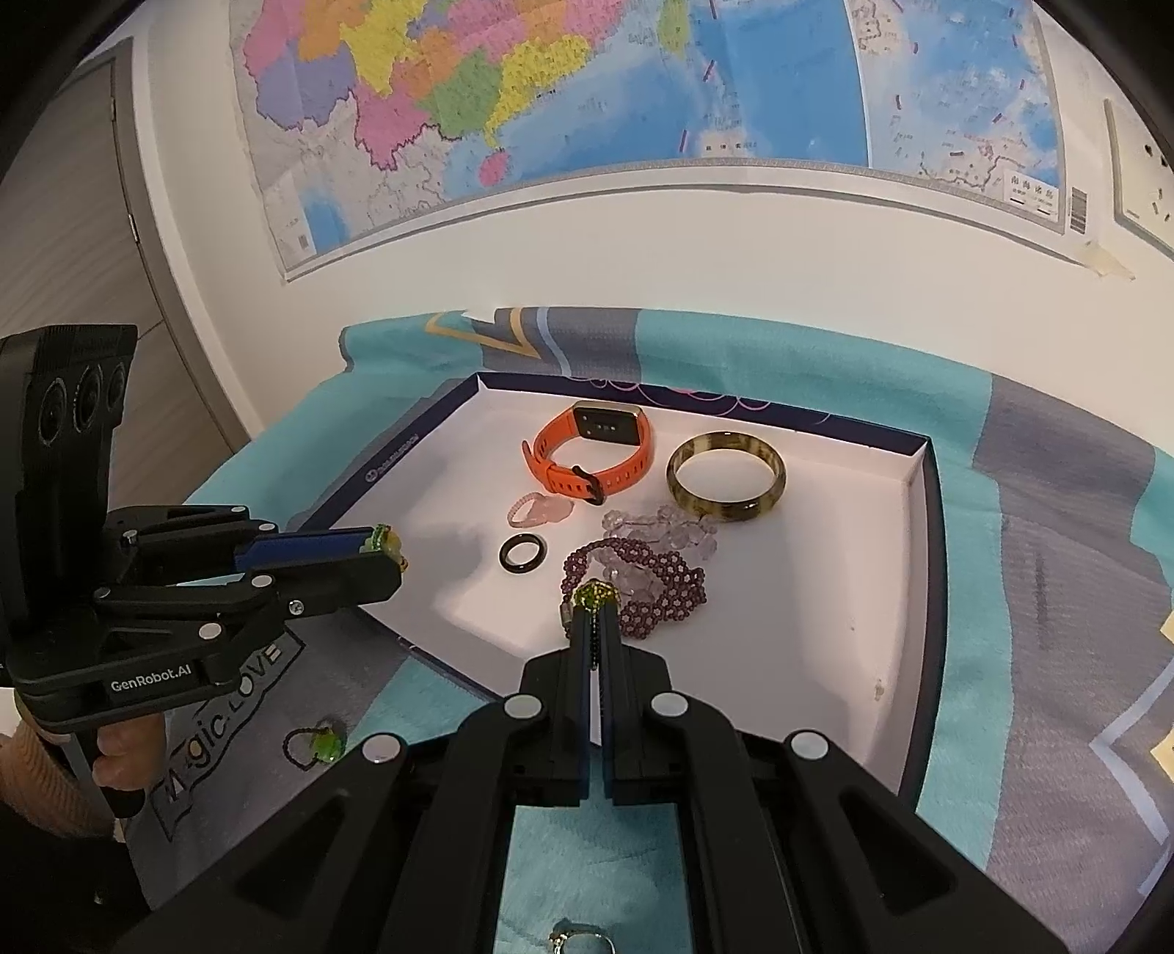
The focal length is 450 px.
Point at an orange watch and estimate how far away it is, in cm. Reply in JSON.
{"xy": [609, 422], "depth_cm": 25.5}
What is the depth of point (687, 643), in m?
0.166
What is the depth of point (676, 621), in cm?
17.4
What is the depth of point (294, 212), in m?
0.426
